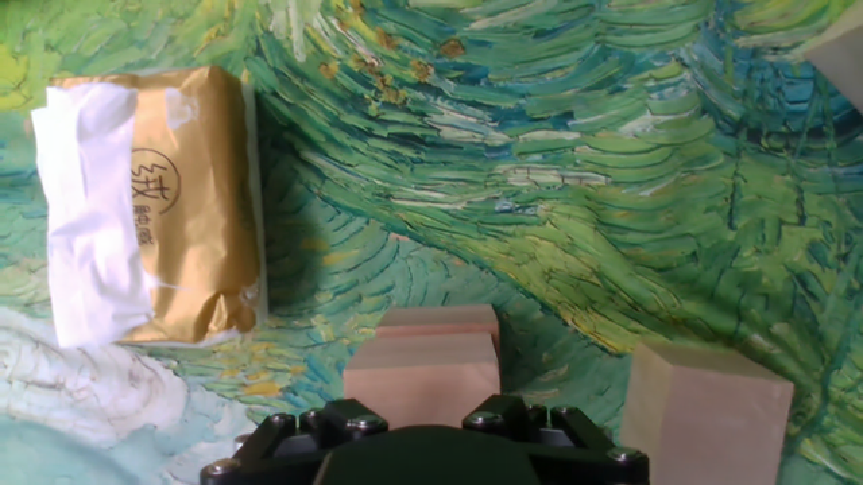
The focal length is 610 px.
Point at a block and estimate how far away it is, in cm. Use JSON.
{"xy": [708, 402], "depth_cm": 29.0}
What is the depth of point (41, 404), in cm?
36.3
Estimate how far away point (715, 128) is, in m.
0.34
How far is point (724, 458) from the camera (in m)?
0.29
